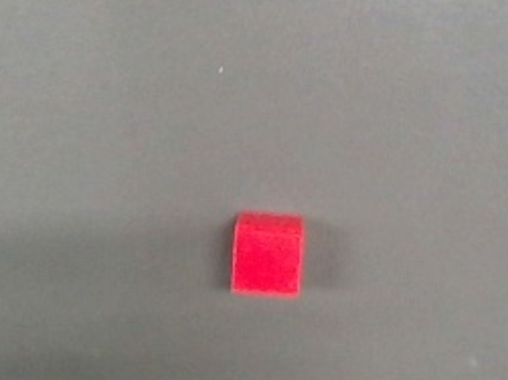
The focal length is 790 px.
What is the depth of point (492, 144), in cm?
43.2
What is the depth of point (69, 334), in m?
0.46
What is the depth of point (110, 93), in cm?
42.3
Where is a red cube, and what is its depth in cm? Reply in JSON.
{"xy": [266, 239], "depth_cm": 42.0}
